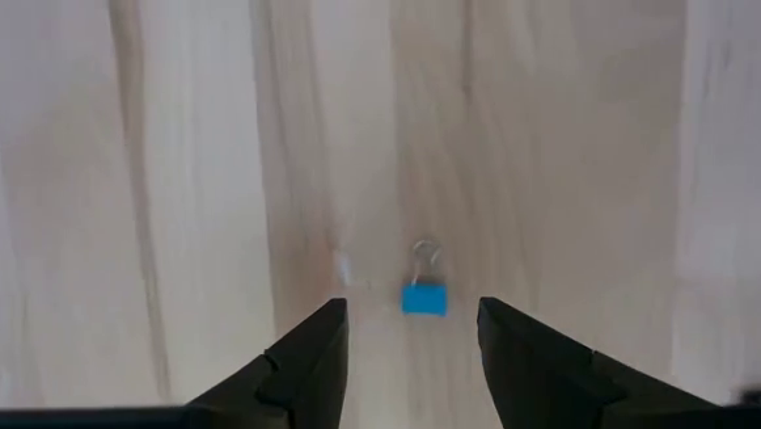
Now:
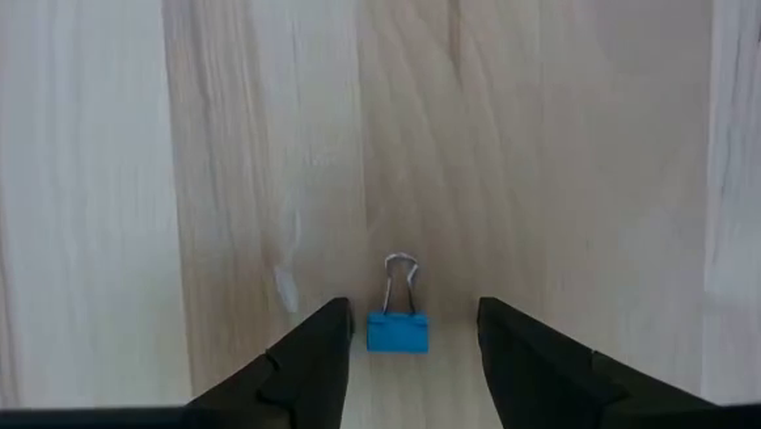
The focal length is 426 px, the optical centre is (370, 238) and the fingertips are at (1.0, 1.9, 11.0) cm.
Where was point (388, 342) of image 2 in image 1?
[417, 306]
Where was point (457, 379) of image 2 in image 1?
[470, 335]
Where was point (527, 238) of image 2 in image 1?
[524, 228]
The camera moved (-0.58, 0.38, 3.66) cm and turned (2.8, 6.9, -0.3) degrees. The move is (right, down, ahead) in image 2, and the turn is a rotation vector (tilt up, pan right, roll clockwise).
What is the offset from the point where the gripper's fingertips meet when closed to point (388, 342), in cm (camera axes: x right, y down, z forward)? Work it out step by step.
In image 1: (417, 306)
Lens distortion: small
With the camera's turn undone = (417, 306) rotated by (-2.8, -6.9, 0.3) degrees = (365, 327)
Shift in x = 365 − 388 = -23 px
Pixels from centre = 365 − 370 = -5 px
Depth = (focal length × move right − pixels from centre × move ahead) ÷ shift = (426 × (-0.58) − (-5) × 3.66) ÷ (-23) = (-247.08 − (-18.3)) ÷ (-23) = -228.78 ÷ (-23) = 9.9 cm
Right of the camera = (x − centre x) × depth ÷ focal length = (388 − 370) × 9.9 ÷ 426 = 0.4 cm
Down from the camera = (y − centre y) × depth ÷ focal length = (342 − 238) × 9.9 ÷ 426 = 2.4 cm
From the fingertips = (right, down, depth) − fingertips = (0.4, 2.4, 9.9) − (1.0, 1.9, 11.0) = (-0.6, 0.5, -1.1) cm
Between the fingers? yes
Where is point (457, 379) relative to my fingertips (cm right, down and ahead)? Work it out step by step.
In image 1: (470, 335)
Lens distortion: small
With the camera's turn undone = (470, 335) rotated by (-2.8, -6.9, 0.3) degrees = (417, 355)
Shift in x = 417 − 457 = -40 px
Pixels from centre = 417 − 370 = 47 px
Depth = (focal length × move right − pixels from centre × move ahead) ÷ shift = (426 × (-0.58) − 47 × 3.66) ÷ (-40) = (-247.08 − 172.02) ÷ (-40) = -419.1 ÷ (-40) = 10.5 cm
Right of the camera = (x − centre x) × depth ÷ focal length = (457 − 370) × 10.5 ÷ 426 = 2.1 cm
Down from the camera = (y − centre y) × depth ÷ focal length = (379 − 238) × 10.5 ÷ 426 = 3.5 cm
From the fingertips = (right, down, depth) − fingertips = (2.1, 3.5, 10.5) − (1.0, 1.9, 11.0) = (1.1, 1.6, -0.5) cm
Between the fingers? maybe
